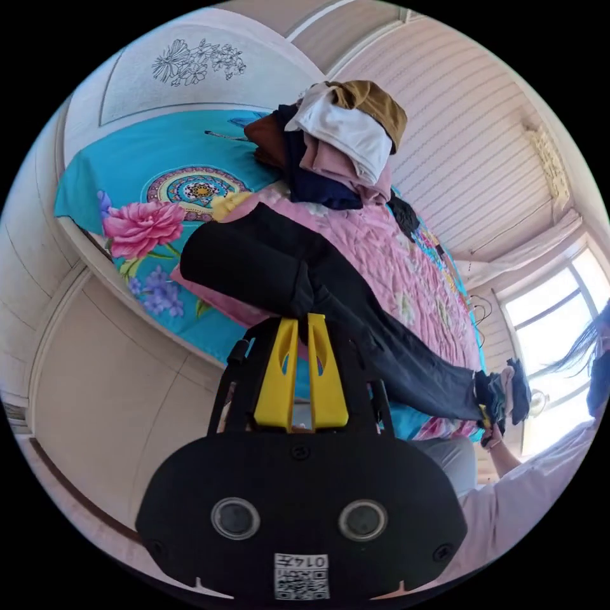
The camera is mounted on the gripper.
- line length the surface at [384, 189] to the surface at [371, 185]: 2.4 inches
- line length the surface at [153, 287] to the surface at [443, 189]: 91.5 inches
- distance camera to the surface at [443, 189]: 50.6 inches
